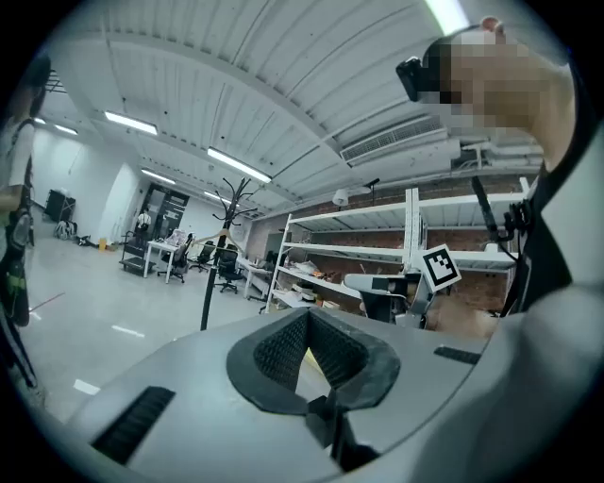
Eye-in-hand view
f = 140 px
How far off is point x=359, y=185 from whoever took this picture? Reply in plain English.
Roughly 2.31 metres.

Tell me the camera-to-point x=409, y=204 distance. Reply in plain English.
It's about 1.05 metres away.

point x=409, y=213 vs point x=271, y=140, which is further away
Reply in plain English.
It's point x=271, y=140.

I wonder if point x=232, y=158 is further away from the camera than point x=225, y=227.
yep

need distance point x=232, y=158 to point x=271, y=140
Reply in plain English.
I'd say 0.70 metres.

